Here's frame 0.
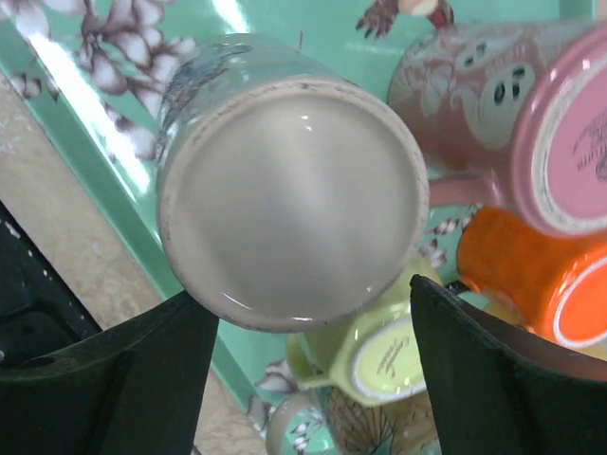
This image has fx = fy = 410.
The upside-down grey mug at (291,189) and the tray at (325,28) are 6.4in apart.
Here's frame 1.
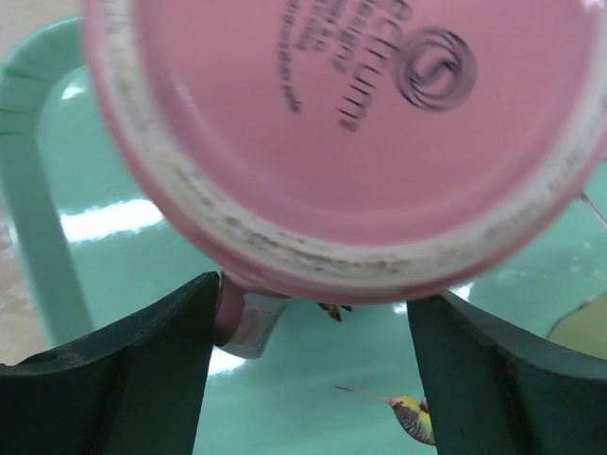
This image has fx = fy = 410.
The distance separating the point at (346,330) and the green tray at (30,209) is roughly 5.5in.
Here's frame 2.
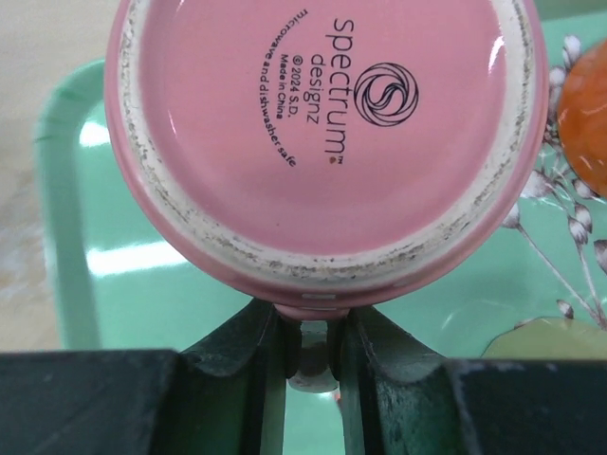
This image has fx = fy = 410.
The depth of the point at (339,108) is 3.3in.
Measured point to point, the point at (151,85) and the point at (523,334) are 7.9in apart.
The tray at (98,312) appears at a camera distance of 8.6in.
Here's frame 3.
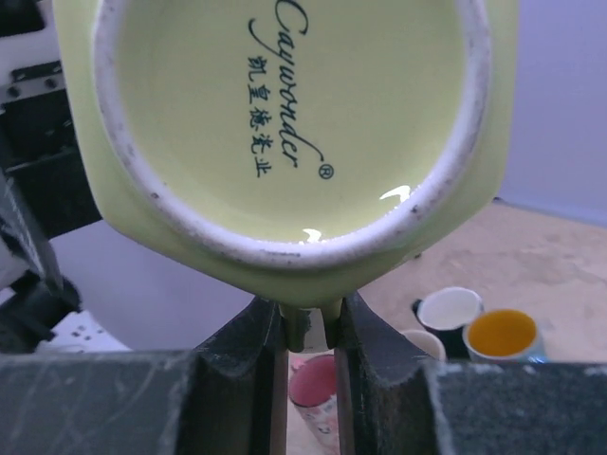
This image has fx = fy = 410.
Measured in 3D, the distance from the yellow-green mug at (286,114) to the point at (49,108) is 9.5in.
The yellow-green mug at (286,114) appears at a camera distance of 2.9in.
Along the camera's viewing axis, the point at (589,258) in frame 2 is 7.8in out.
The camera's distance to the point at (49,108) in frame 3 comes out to 10.0in.
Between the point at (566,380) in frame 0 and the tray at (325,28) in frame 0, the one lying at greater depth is the tray at (325,28) in frame 0.
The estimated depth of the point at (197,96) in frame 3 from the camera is 2.8in.
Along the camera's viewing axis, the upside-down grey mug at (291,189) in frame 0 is 3.7in out.
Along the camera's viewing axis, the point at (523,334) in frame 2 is 7.9in out.
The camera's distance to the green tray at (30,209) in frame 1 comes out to 6.6in.
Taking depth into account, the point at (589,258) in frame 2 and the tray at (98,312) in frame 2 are 10.0in apart.
